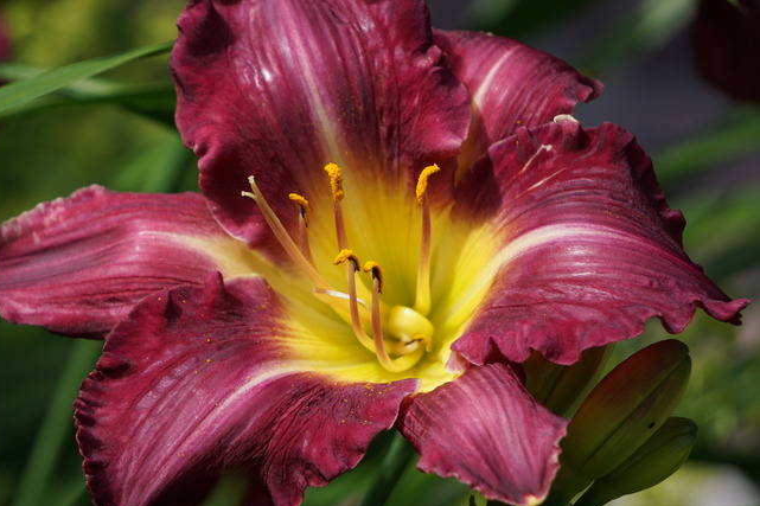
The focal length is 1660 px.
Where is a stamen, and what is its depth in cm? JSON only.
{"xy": [423, 243], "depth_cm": 29.8}
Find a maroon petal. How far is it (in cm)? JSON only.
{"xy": [91, 257], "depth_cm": 29.2}
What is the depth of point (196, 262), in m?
0.295
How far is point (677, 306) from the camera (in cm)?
25.8
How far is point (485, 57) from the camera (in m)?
0.298
